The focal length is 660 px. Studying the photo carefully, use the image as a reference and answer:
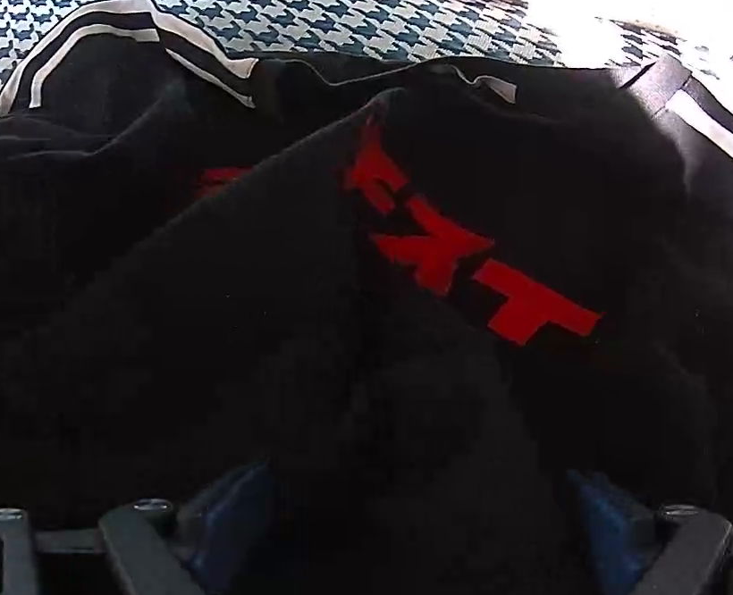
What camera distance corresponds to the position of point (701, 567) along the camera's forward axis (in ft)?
0.231

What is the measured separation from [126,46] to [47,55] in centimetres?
4.3

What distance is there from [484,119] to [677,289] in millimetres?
97

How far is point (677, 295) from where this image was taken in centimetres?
21.8

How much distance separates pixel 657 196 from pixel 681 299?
0.151 feet

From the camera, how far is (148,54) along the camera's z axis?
0.947 feet

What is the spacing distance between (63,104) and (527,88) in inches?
7.98

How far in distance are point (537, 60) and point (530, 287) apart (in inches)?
6.62

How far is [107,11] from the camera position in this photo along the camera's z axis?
0.295 meters

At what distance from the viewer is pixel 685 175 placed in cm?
23.8

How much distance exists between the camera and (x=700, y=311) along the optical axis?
21.4 centimetres

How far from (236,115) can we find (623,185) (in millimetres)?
160

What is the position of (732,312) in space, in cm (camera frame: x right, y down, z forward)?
(13.1, 0.5, 21.3)

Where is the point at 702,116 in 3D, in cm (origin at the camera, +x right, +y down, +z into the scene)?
(13.0, -7.2, 23.2)

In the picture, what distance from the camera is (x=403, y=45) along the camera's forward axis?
0.341m

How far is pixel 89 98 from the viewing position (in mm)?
272

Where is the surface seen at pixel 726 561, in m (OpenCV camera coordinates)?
(0.047, 0.035, 0.073)

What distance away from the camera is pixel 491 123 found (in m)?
0.248
